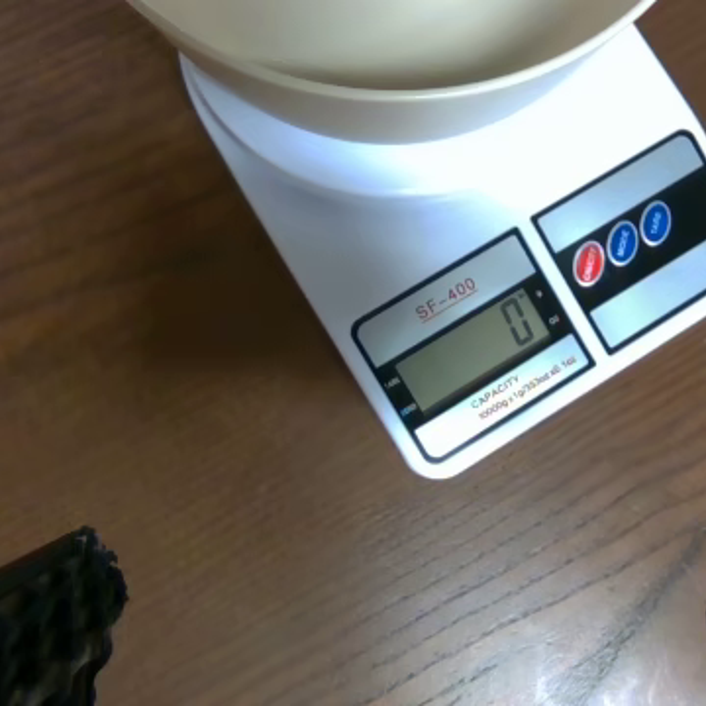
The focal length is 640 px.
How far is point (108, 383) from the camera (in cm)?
22.6
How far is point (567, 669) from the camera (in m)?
0.22
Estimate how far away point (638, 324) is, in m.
0.22
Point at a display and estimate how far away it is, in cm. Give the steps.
Pixel: (504, 332)
Endpoints: (407, 388), (536, 313)
Size in pixels = sqrt((536 - 407)^2 + (388 - 313)^2) = 149 px
Real size ≈ 5.1 cm
Distance from the camera = focal length * real size / size in pixels = 640 * 5.1 / 149 = 21.9 cm
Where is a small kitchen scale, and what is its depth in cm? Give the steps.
Pixel: (508, 252)
Endpoints: (299, 280), (660, 63)
Size in pixels = sqrt((660 - 299)^2 + (280 - 63)^2) = 421 px
Real size ≈ 14.9 cm
Distance from the camera = focal length * real size / size in pixels = 640 * 14.9 / 421 = 22.7 cm
